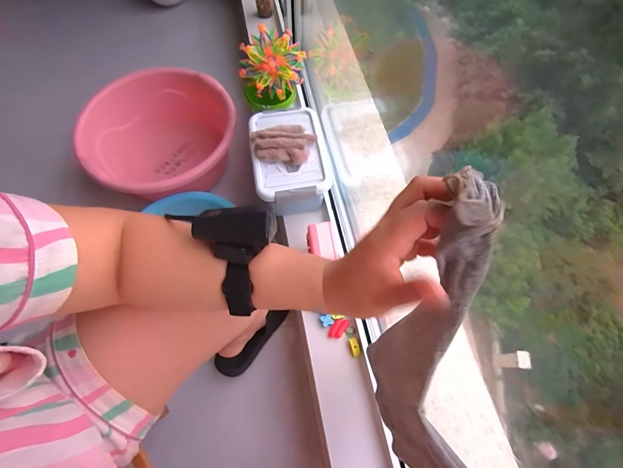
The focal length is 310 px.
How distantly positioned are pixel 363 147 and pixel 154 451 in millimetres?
920

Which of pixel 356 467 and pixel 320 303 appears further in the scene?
pixel 356 467

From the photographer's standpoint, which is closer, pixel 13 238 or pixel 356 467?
pixel 13 238

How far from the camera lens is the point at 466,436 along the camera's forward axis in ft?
2.140

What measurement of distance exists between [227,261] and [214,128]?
39.41 inches

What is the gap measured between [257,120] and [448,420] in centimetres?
80.3

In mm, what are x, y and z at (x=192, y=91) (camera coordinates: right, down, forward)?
(-398, -475, 1042)

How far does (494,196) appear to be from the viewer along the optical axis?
0.205 metres

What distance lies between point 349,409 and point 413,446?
0.718 ft

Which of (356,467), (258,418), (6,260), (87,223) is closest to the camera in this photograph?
(6,260)

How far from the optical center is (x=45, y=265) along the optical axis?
0.228 metres

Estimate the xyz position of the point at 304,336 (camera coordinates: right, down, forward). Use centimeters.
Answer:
(-1.5, 23.1, 70.3)

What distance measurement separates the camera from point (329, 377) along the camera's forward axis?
0.666 meters

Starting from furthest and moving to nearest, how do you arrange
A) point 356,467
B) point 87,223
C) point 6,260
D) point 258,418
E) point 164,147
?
point 164,147 > point 258,418 > point 356,467 > point 87,223 > point 6,260

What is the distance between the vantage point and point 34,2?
4.925 ft

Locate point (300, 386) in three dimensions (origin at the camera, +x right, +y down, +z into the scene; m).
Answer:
(-0.041, 0.553, 1.134)

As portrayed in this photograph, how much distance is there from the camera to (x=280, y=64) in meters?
0.801

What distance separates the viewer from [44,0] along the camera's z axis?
150.6cm

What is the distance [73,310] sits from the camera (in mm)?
279

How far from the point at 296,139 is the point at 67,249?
535mm

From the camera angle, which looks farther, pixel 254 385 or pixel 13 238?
pixel 254 385

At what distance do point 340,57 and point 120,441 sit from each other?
85.5 centimetres

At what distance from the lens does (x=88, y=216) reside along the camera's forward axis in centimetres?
27.6
